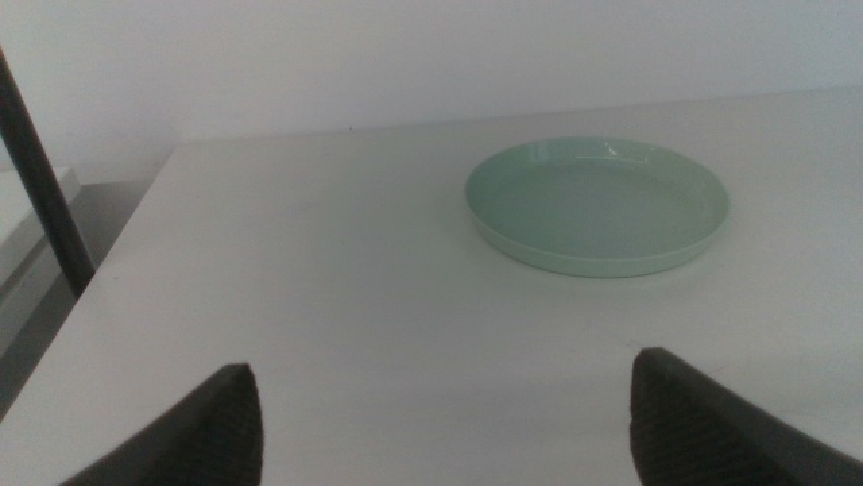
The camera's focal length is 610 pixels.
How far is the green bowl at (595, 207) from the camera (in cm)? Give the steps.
True span ≈ 18.3 cm
Opposite edges: (471, 207), (727, 207)
Span in the image = 727 − 471 = 256 px
Depth = focal length × true span / span in the image = 610 × 18.3 / 256 = 43.6 cm
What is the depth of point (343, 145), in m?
0.605
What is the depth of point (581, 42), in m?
0.595
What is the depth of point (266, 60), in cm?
58.9
